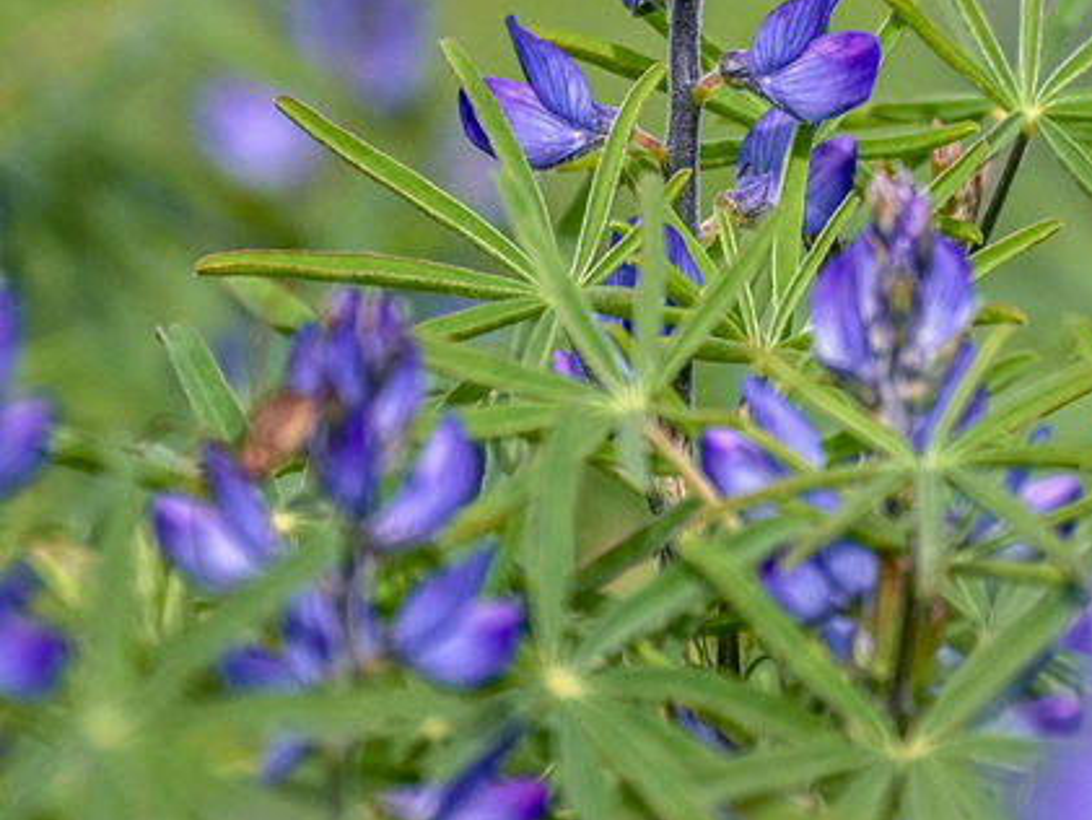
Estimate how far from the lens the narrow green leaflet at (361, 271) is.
about 13.4 inches
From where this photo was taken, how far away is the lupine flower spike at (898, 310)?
about 11.7 inches
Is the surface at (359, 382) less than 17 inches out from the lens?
yes
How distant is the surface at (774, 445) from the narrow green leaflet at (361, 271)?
about 2.6 inches
